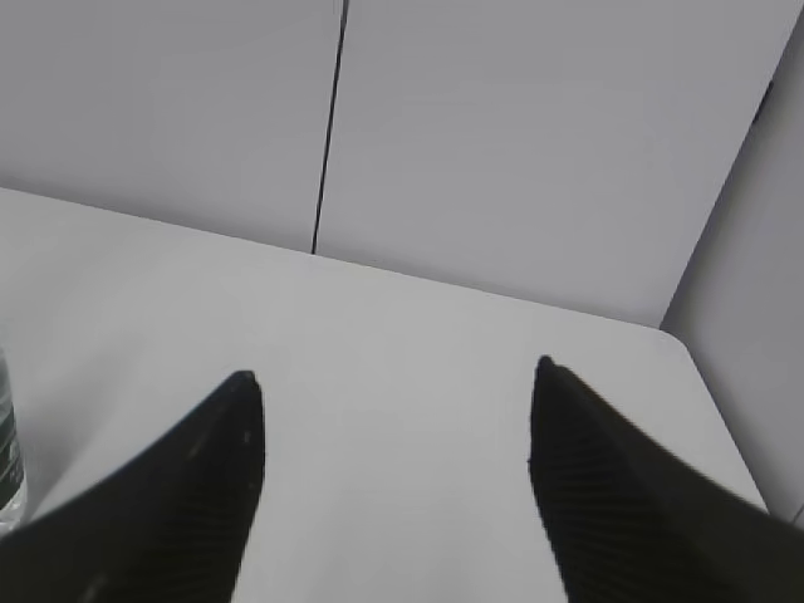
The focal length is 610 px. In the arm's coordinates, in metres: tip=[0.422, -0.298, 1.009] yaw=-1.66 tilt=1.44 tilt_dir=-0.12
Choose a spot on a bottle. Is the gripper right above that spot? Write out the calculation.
Bottle: at (9, 451)
Spot straight below the gripper: below the picture
Offset right in the picture ≈ -0.156 m
Offset up in the picture ≈ 0.133 m
Picture right, in the arm's axes = (cos(yaw), sin(yaw)) = (cos(-1.66), sin(-1.66)) = (-0.089, -0.996)
Picture up, in the arm's axes = (-sin(yaw), cos(yaw)) = (0.996, -0.089)
Move = offset right × picture right + offset up × picture up = -0.156 × (-0.089, -0.996) + 0.133 × (0.996, -0.089) = (0.146, 0.144) m
New position = tip + move = (0.422, -0.298) + (0.146, 0.144) = (0.568, -0.154) m
Length of the move = √(0.146² + 0.144²) = 0.205 m
Lined up (within 0.02 m)? 0.205 ≥ 0.02, so no
